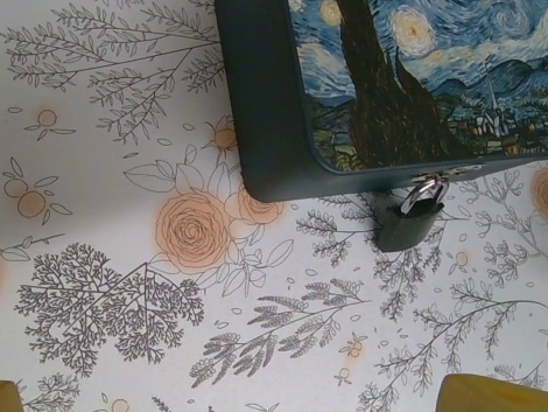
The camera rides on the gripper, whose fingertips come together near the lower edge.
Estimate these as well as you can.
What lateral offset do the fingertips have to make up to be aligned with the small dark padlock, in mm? About 98 mm right, I think.
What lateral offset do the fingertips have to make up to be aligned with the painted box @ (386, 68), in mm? About 67 mm right, I think.
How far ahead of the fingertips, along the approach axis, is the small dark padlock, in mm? Around 149 mm to go.
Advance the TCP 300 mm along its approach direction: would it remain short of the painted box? no
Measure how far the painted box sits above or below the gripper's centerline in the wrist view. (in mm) Approximately 51 mm up.
